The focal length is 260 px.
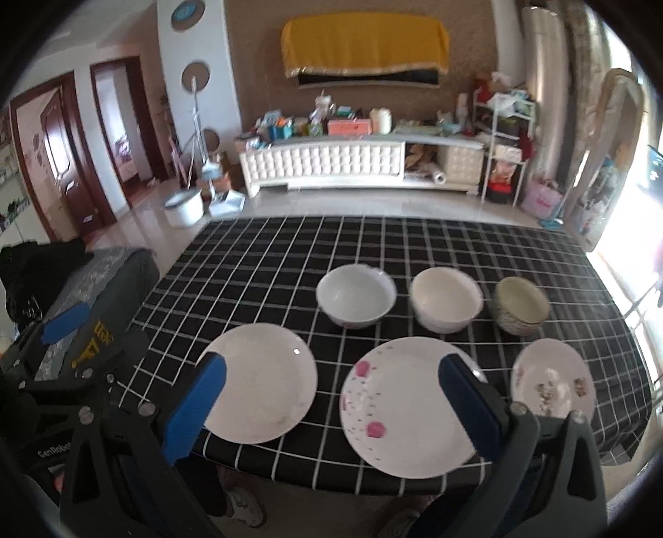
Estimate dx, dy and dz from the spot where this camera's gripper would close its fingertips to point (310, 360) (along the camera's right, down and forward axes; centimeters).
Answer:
(-2.9, 6.6, 18.5)

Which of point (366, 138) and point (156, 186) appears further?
point (156, 186)

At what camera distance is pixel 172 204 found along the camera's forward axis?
1503 millimetres

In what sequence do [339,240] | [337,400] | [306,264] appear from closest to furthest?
[337,400]
[306,264]
[339,240]

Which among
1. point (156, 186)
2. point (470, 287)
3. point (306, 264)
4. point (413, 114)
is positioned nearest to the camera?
point (470, 287)

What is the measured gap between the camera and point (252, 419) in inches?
10.93

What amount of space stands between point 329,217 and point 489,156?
57.39 inches

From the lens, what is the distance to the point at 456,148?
1.411 meters

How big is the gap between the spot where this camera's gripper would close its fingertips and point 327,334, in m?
0.257

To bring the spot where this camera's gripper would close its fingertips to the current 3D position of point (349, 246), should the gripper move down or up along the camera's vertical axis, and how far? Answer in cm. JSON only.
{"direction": "up", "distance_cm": 11.1}

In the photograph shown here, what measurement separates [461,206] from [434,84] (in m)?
0.951

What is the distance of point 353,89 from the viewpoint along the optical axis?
1.476 m

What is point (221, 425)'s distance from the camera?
0.260 metres

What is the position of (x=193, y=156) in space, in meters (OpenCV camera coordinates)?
(-1.225, -1.104, 1.797)

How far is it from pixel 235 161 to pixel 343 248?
1.975 m

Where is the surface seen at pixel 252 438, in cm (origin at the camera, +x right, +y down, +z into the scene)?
(-9.5, 18.7, 24.8)

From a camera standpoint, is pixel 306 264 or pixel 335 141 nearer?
pixel 306 264

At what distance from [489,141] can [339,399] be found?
6.002ft

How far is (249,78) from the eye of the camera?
1.457 metres

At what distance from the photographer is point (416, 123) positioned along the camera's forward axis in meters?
1.414

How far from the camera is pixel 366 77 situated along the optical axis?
1.356 meters

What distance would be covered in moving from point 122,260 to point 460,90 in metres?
2.265

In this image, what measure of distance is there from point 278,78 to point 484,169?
168.8 cm

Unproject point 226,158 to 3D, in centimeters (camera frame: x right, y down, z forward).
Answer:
(-87.5, -101.1, 177.8)

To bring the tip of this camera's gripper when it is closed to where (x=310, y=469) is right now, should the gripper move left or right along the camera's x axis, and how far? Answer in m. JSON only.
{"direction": "left", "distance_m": 0.027}

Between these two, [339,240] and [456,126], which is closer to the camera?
[339,240]

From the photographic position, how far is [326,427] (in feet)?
0.910
